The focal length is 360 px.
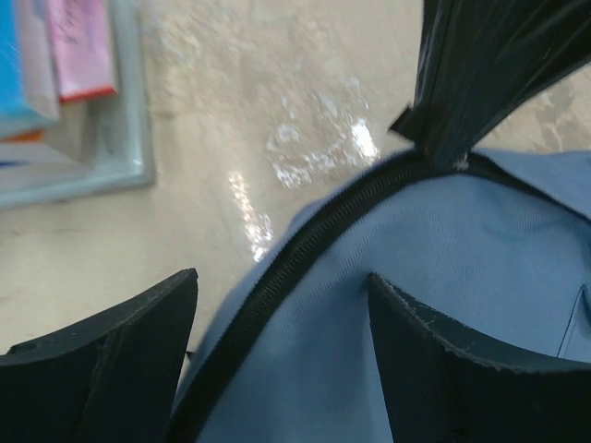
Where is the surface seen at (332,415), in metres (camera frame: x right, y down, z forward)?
(0.014, 0.086, 0.160)

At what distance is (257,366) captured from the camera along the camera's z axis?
142mm

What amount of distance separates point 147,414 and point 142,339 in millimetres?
23

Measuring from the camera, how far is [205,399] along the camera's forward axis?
0.131 meters

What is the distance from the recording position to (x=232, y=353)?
0.133 m

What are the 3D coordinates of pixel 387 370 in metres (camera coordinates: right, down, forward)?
(0.028, 0.047, 0.116)

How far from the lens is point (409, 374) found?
9.4cm

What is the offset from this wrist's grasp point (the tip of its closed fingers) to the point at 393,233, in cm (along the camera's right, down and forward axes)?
(4.7, -2.0, 0.5)

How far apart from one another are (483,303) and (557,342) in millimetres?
56

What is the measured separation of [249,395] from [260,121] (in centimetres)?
18.6

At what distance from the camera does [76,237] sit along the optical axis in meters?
0.247

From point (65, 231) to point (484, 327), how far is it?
0.270 meters

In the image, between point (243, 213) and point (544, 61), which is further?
point (243, 213)

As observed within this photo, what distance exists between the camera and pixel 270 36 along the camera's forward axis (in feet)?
0.903

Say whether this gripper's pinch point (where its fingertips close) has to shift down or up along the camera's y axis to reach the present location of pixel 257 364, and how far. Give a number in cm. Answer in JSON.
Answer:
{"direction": "down", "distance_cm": 3.1}

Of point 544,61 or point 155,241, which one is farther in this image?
point 155,241

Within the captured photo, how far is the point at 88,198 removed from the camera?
0.829ft

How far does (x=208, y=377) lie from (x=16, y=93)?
0.493ft

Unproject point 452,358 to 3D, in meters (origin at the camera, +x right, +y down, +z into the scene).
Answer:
(0.030, 0.027, 0.071)

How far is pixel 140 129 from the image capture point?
24.5cm

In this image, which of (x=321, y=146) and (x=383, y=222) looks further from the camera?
(x=321, y=146)

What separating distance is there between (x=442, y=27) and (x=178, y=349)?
127 mm

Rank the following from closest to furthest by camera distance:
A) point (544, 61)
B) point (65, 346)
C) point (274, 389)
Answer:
point (65, 346), point (544, 61), point (274, 389)

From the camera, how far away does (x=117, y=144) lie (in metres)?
0.239

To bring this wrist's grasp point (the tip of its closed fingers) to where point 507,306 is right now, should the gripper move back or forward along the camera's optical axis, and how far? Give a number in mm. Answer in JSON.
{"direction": "forward", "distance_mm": 35}

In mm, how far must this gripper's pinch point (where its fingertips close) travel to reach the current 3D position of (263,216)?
105

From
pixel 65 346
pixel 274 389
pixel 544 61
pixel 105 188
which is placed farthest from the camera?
pixel 105 188
